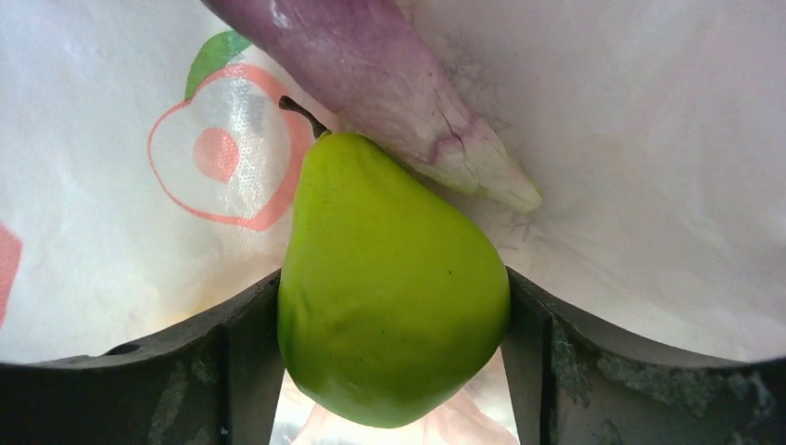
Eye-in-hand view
Query: Could you tell me whether the yellow-green pear would fit into a gap 10 cm wide?
Result: Yes
Query: What depth does the camera see the yellow-green pear at in centimetres? Just the number.
Result: 10.4
Query: How far does the purple aubergine lie from the point of view of this shot in centimetres? Just the number.
Result: 10.8
Query: What's the as-the-crow-flies distance from the purple aubergine at column 371, row 74 to the yellow-green pear at column 394, row 278 in centimetres? Just the number.
Result: 5.5
